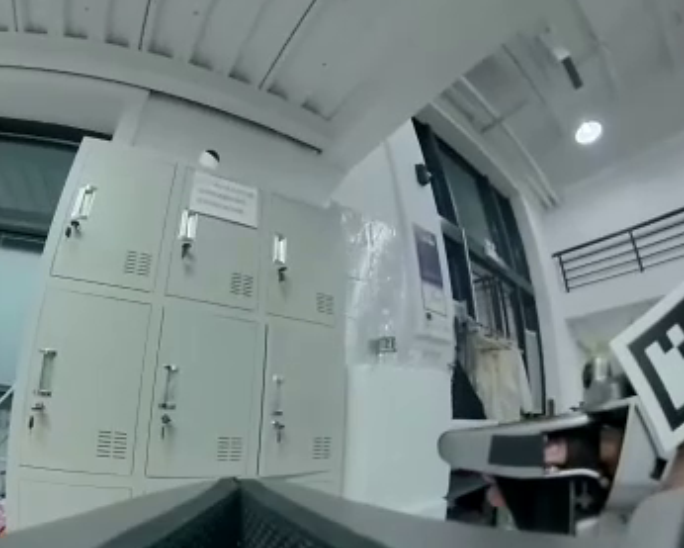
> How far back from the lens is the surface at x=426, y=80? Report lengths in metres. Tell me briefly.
About 1.507 metres.
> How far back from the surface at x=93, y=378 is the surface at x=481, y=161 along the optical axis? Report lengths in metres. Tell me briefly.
Roughly 4.573 metres farther from the camera.
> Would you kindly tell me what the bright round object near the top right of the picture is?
A ceiling light
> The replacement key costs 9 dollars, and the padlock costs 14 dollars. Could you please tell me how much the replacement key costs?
9 dollars
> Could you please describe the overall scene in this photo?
The photo shows an indoor room with a bank of pale metal lockers on the left and tall dark-framed windows or doors towards the right. A black-and-white patterned marker is partly visible at the right edge, and there is a round ceiling light and a dark railing higher up.
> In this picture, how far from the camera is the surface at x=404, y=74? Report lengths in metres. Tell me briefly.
About 1.499 metres from the camera.
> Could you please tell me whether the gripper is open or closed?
It can't be told from this view.
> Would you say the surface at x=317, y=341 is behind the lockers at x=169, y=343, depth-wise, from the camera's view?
Yes.
